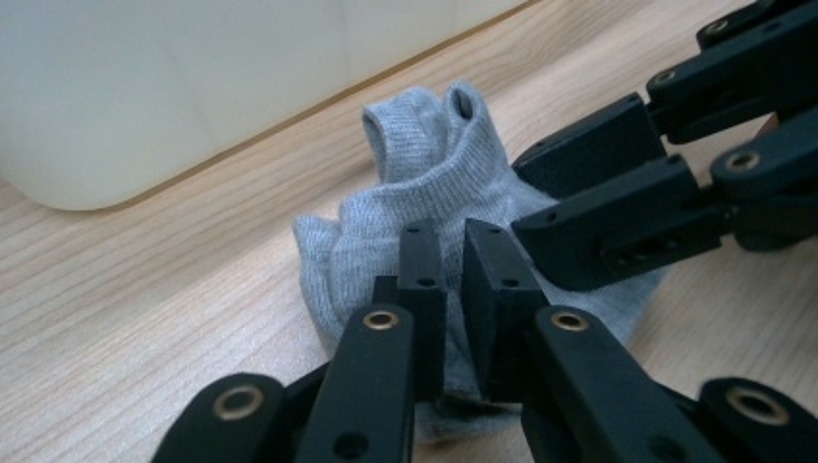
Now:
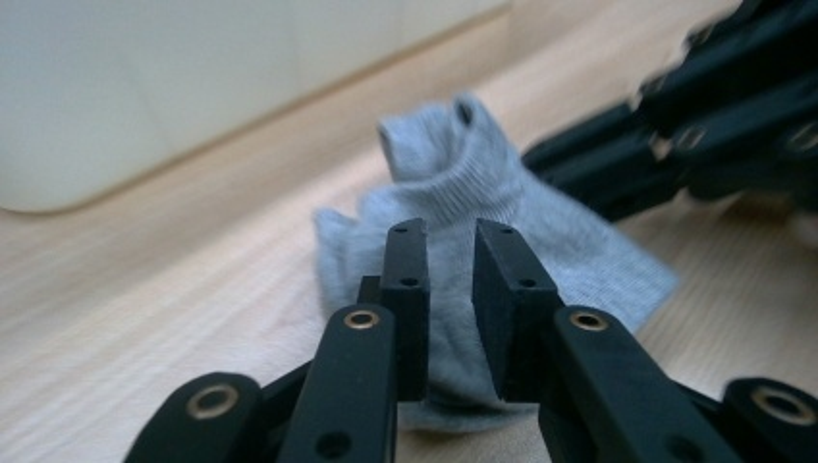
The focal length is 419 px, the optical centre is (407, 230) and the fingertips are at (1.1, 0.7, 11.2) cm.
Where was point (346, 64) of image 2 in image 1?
[396, 49]
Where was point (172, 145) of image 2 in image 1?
[216, 140]
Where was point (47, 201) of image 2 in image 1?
[92, 199]
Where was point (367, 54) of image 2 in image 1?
[418, 38]
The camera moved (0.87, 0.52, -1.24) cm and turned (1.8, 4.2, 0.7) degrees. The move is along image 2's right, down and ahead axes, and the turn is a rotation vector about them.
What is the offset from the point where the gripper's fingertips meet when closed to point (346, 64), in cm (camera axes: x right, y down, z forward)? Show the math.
Same point in image 1: (396, 49)
Lens distortion: small
Corrected for the turn = (396, 49) rotated by (-1.8, -4.2, -0.7) degrees = (363, 64)
Parallax in x = 363 − 346 = 17 px
Pixels from centre = 363 − 407 = -44 px
Depth = (focal length × move right − pixels from centre × move ahead) ÷ parallax = (419 × 0.87 − (-44) × (-1.24)) ÷ 17 = (364.53 − 54.56) ÷ 17 = 309.97 ÷ 17 = 18.2 cm
Right of the camera = (x − centre x) × depth ÷ focal length = (346 − 407) × 18.2 ÷ 419 = -2.6 cm
Down from the camera = (y − centre y) × depth ÷ focal length = (64 − 230) × 18.2 ÷ 419 = -7.2 cm
Offset = (right, down, depth) − fingertips = (-2.6, -7.2, 18.2) − (1.1, 0.7, 11.2) = (-3.7, -7.9, 7.0) cm
Between the fingers? no
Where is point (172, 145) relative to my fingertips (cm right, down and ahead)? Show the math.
Same point in image 1: (216, 140)
Lens distortion: small
Corrected for the turn = (216, 140) rotated by (-1.8, -4.2, -0.7) degrees = (178, 153)
Parallax in y = 153 − 145 = 8 px, too small to triangulate
Depth ≈ 15.1 cm
Right of the camera = (x − centre x) × depth ÷ focal length = (172 − 407) × 15.1 ÷ 419 = -8.5 cm
Down from the camera = (y − centre y) × depth ÷ focal length = (145 − 230) × 15.1 ÷ 419 = -3.1 cm
Offset = (right, down, depth) − fingertips = (-8.5, -3.1, 15.1) − (1.1, 0.7, 11.2) = (-9.6, -3.8, 3.9) cm
Between the fingers? no
